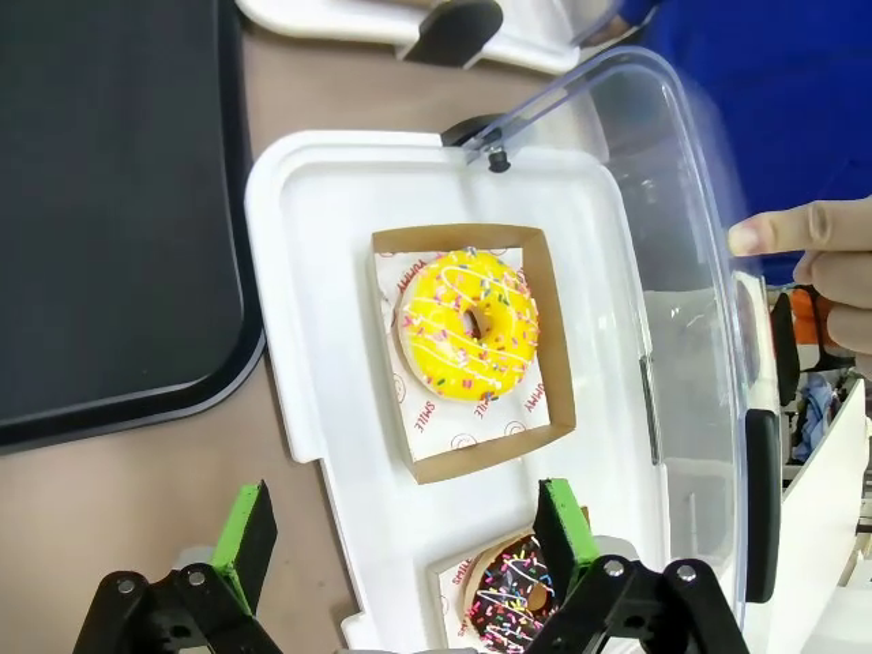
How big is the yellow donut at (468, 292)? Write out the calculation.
Physical size ≈ 9.1 cm
Opposite edges: (468, 248), (468, 399)
Apparent size = 399 - 248 = 151 px
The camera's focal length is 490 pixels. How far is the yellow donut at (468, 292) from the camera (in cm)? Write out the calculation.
Distance from the camera = focal length · physical size / apparent size = 490 · 9.1 / 151 = 29.5 cm
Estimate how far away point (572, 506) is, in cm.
11.6
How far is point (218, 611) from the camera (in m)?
0.08
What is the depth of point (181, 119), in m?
0.24
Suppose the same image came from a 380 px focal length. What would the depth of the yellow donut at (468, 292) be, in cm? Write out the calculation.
Distance from the camera = focal length · physical size / apparent size = 380 · 9.1 / 151 = 22.9 cm
